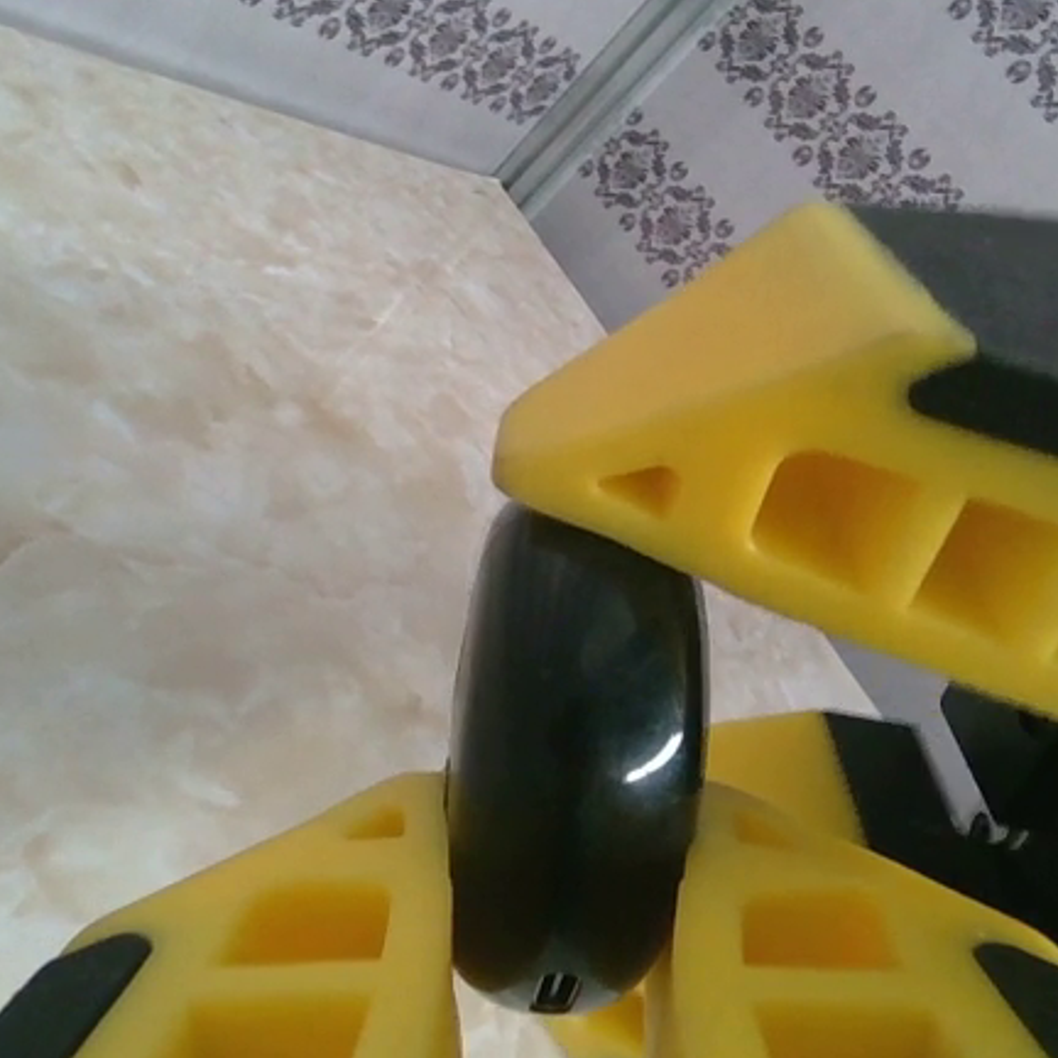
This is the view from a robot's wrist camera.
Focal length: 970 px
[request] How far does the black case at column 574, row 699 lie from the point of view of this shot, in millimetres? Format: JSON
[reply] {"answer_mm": 72}
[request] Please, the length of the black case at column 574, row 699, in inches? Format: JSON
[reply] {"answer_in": 1.6}
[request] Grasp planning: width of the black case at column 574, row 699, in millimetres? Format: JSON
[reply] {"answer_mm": 20}
